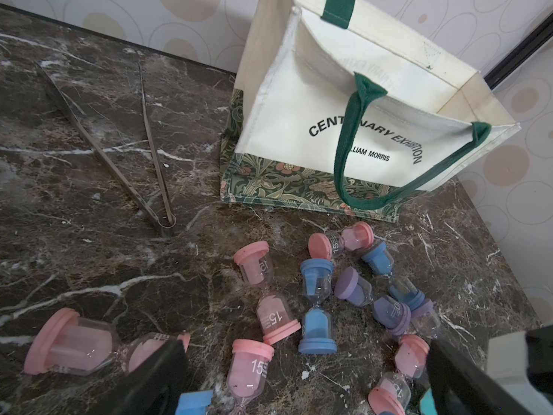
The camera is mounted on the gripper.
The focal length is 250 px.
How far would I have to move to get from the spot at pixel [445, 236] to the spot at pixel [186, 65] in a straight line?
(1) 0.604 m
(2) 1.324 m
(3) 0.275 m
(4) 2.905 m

1

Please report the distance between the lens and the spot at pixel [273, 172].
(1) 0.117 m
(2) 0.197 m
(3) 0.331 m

3

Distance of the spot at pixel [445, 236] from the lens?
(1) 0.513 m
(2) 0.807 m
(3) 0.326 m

1

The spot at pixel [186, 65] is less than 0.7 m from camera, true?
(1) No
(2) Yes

2

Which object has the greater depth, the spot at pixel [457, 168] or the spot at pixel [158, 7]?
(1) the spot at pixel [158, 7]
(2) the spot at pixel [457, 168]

1

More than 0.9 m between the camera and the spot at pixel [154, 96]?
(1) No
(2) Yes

1

